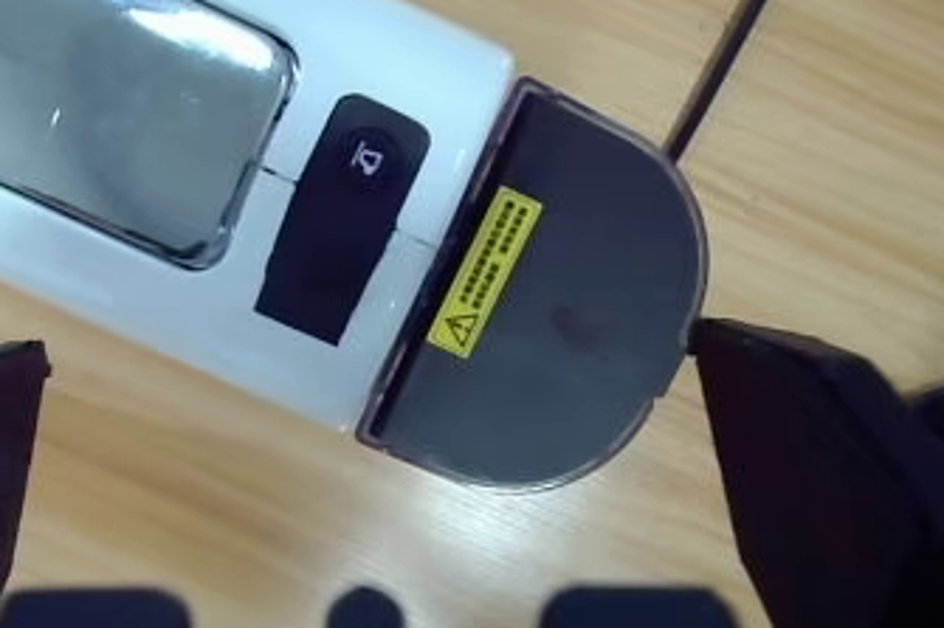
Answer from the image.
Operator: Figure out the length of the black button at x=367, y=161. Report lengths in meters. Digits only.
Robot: 0.047
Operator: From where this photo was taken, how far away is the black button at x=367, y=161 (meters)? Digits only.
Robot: 0.167
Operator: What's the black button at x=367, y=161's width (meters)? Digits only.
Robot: 0.021
